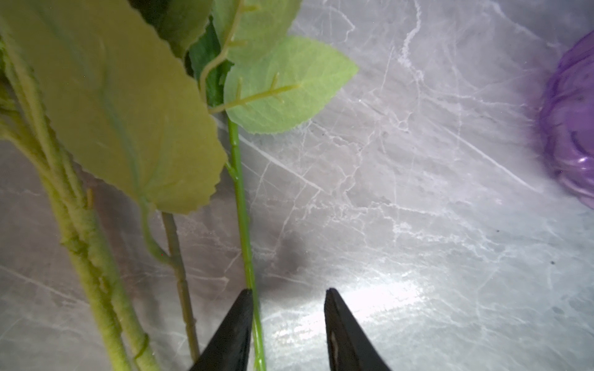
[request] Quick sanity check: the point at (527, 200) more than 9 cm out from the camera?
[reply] Yes
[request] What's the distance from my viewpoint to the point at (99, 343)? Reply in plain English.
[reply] Estimated at 11.3 cm.
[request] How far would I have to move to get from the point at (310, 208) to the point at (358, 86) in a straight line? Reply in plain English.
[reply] roughly 6.9 cm
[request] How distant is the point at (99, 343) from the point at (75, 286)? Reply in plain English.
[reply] About 3.2 cm, straight-line.
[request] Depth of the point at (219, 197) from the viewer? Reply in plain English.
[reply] 11.4 cm or so.
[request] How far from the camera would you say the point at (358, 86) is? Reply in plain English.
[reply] I'd say 11.6 cm.
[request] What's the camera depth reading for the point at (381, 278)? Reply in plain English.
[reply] Estimated at 11.8 cm.
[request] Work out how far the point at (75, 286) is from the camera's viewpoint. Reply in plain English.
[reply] About 11.2 cm.
